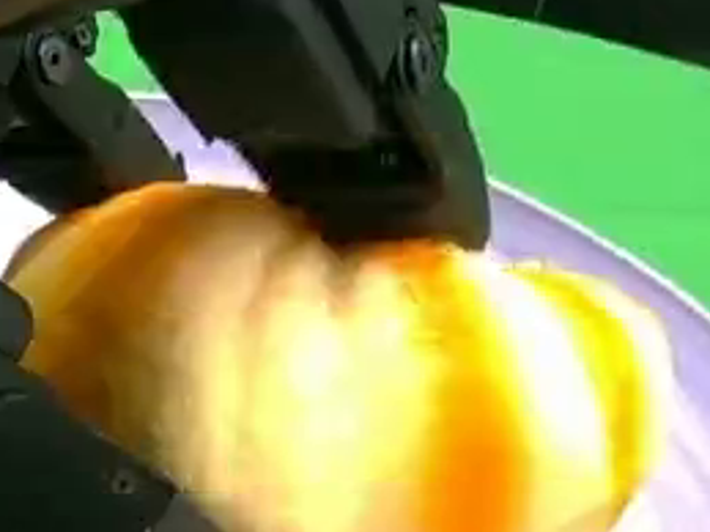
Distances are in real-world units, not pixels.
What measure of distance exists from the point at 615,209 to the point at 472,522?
21.2 centimetres

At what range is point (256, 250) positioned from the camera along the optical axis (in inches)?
5.45

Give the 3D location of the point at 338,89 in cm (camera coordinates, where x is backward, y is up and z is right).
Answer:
(-11.7, 1.9, -0.2)

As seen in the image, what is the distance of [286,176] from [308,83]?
0.025 meters

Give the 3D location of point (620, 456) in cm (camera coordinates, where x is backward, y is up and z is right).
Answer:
(-15.2, -2.6, 3.6)

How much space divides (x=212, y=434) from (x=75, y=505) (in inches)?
1.05

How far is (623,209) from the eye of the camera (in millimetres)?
336

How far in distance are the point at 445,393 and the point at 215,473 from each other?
30mm

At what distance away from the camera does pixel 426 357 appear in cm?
13.7

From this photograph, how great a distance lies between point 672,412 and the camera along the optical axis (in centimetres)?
23.1

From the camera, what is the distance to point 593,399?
0.489 ft

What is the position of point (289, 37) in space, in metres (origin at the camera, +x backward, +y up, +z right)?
(-0.111, 0.024, -0.007)

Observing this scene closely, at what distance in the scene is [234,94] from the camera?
0.120m

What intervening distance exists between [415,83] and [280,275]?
30 millimetres

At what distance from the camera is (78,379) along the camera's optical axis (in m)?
0.130

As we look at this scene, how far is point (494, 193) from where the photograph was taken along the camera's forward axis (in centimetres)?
26.2

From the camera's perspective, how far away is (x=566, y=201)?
0.330 metres
